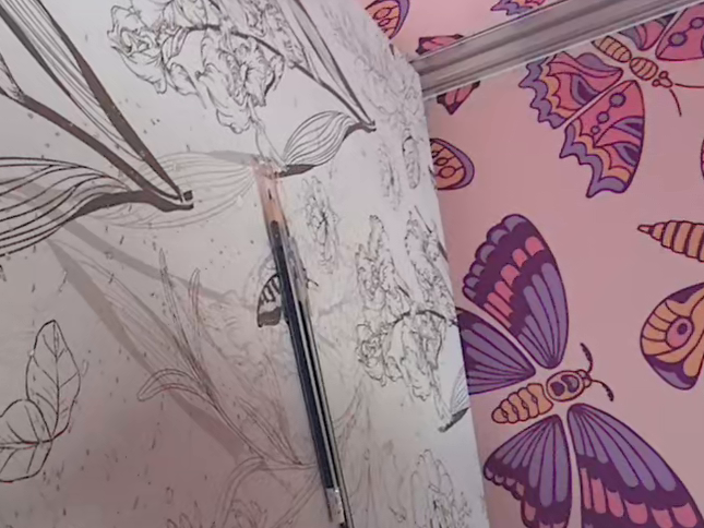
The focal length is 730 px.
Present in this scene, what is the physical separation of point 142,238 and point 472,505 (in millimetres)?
464

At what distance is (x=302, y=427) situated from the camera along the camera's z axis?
17.54 inches

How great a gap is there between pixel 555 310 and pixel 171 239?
0.539 meters

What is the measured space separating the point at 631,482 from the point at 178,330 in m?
0.541

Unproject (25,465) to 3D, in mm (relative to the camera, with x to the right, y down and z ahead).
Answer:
(-113, 67, 238)

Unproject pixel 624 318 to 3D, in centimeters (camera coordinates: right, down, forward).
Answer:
(23.1, 4.7, 79.5)

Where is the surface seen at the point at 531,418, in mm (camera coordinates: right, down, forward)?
(156, 141, 804)

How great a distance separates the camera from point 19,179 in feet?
0.863

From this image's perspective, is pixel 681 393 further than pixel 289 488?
Yes

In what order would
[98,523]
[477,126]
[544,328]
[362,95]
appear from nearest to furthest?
[98,523], [362,95], [544,328], [477,126]

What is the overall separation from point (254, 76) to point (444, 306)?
35.0 cm

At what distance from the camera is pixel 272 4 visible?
53.6 centimetres

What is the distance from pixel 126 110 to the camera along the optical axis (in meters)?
0.340

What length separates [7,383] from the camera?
0.238 metres

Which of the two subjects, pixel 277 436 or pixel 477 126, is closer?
pixel 277 436

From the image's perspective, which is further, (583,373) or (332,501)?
(583,373)

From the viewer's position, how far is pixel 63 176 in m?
0.289

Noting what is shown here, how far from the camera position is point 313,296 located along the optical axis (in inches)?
19.51

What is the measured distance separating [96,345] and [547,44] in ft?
2.278

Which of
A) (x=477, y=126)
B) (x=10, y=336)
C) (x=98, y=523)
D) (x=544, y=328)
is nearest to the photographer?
(x=10, y=336)

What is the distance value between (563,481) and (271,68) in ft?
1.566

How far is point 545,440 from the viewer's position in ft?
2.608

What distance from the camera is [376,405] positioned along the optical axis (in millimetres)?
554
